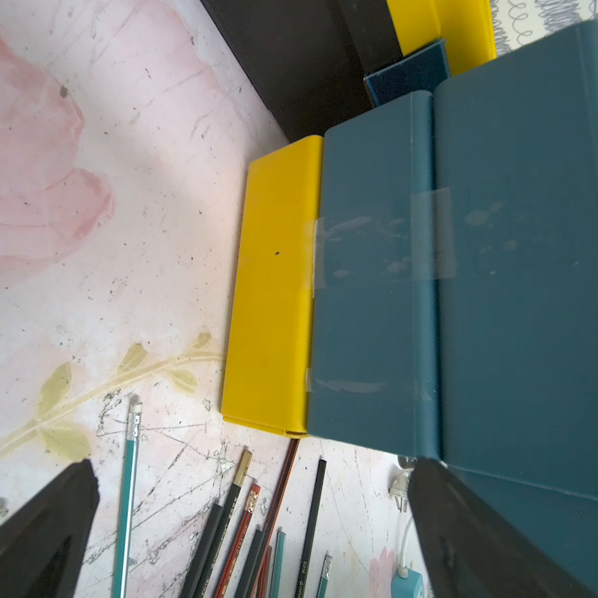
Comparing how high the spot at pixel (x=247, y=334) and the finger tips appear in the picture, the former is higher.
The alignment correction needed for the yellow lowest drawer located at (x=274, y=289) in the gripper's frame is 1.5 centimetres to the right and 2.0 centimetres down.
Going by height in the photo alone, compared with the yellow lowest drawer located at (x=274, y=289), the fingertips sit lower.
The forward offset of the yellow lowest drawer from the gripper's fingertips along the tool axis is 15.4 centimetres.
